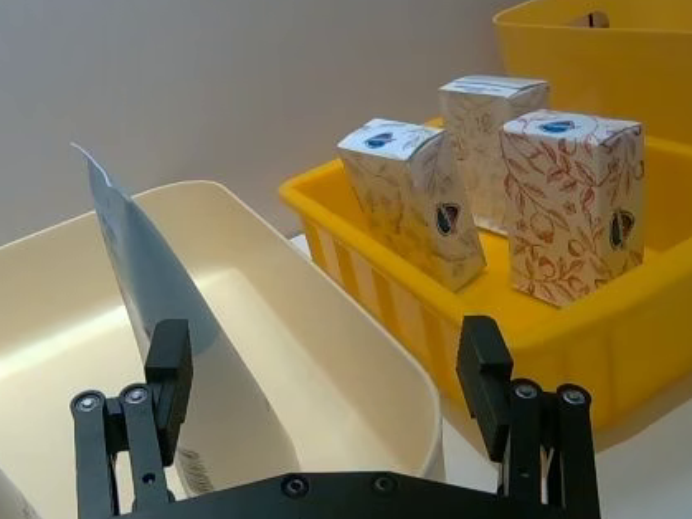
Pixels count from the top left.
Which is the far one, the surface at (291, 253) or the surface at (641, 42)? Of the surface at (291, 253) and the surface at (641, 42), the more distant from the viewpoint is the surface at (641, 42).
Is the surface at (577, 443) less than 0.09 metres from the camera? no
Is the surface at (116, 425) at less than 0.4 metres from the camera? yes
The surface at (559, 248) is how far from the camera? Looking through the camera, the surface at (559, 248) is about 0.347 metres away.
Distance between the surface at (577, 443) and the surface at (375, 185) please The distance from the surface at (577, 443) to the surface at (375, 185) is 0.243 metres.
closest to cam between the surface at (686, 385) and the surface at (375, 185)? Between the surface at (375, 185) and the surface at (686, 385), the nearer to the camera turns out to be the surface at (686, 385).
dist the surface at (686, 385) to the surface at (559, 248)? Between the surface at (686, 385) and the surface at (559, 248), the distance is 0.086 metres.
